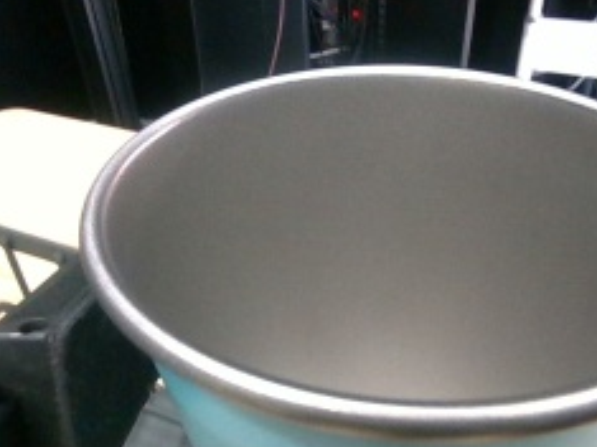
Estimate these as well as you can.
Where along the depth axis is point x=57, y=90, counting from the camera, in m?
~1.44 m

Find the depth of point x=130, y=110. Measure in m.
~1.51 m

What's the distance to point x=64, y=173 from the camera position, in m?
~0.47 m

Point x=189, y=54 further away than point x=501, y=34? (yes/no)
no

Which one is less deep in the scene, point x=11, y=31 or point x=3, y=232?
point x=3, y=232

